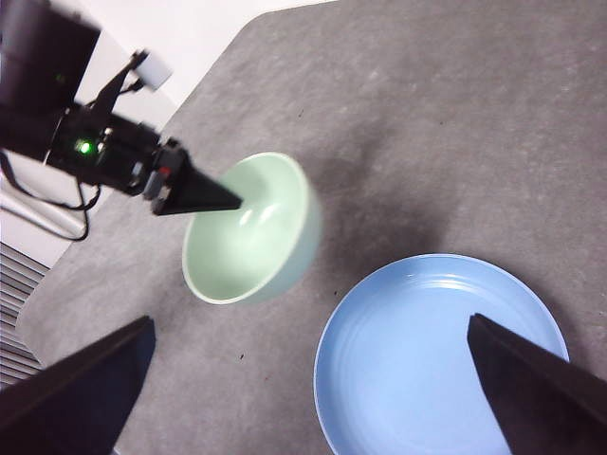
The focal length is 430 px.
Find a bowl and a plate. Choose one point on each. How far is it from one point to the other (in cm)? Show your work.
Bowl: at (257, 238), depth ≈ 41.9 cm
Plate: at (436, 360), depth ≈ 35.6 cm
Gap in the image plane ≈ 18.6 cm
Depth gap = 41.9 - 35.6 = 6.3 cm
Distance = sqrt(gap in the image plane^2 + depth gap^2) = sqrt(18.6^2 + 6.3^2) = 19.6 cm
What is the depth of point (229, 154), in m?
0.689
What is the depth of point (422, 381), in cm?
35.2
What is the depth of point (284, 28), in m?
0.847
